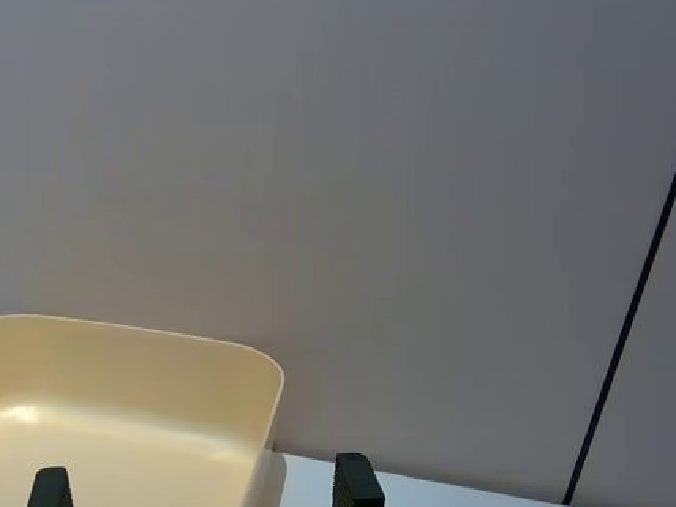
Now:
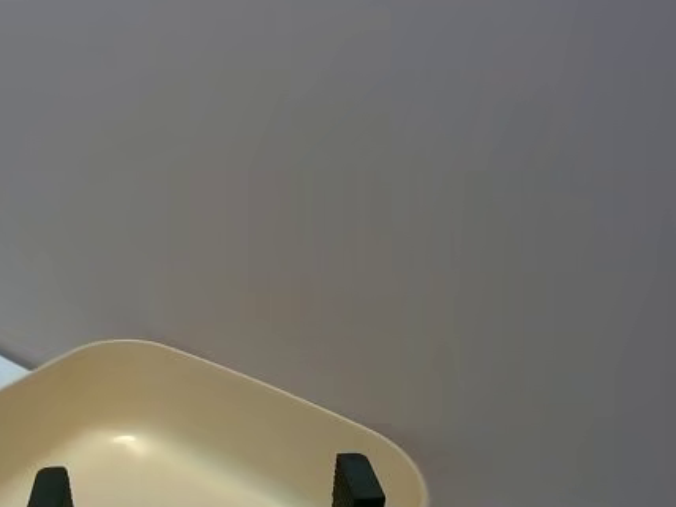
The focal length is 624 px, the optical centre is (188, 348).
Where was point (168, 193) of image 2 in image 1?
[25, 174]
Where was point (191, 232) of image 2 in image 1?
[51, 206]
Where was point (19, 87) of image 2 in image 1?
out of view
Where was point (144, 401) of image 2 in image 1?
[25, 371]
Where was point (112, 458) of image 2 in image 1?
[4, 428]
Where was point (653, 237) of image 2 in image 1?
[385, 143]
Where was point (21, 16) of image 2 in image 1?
out of view
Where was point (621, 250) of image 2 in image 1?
[369, 155]
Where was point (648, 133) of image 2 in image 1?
[367, 72]
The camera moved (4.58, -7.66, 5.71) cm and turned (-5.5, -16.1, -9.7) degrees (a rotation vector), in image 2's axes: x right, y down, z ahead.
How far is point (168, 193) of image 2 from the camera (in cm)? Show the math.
Match in image 1: (25, 174)
Lens distortion: small
Without the rotation = (25, 174) rotated by (5.5, 16.1, 9.7) degrees = (238, 102)
Shift in y = 102 - 193 = -91 px
Pixels from centre = 102 - 348 = -246 px
Depth = (focal length * move down - pixels from centre * move ahead) / shift = (624 * (-7.66) - (-246) * 5.71) / (-91) = (-4779.84 - (-1404.66)) / (-91) = -3375.18 / (-91) = 37.1 cm
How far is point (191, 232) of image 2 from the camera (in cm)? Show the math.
Match in image 1: (51, 206)
Lens distortion: small
Without the rotation = (51, 206) rotated by (5.5, 16.1, 9.7) degrees = (258, 138)
Shift in y = 138 - 232 = -94 px
Pixels from centre = 138 - 348 = -210 px
Depth = (focal length * move down - pixels from centre * move ahead) / shift = (624 * (-7.66) - (-210) * 5.71) / (-94) = (-4779.84 - (-1199.1)) / (-94) = -3580.74 / (-94) = 38.1 cm
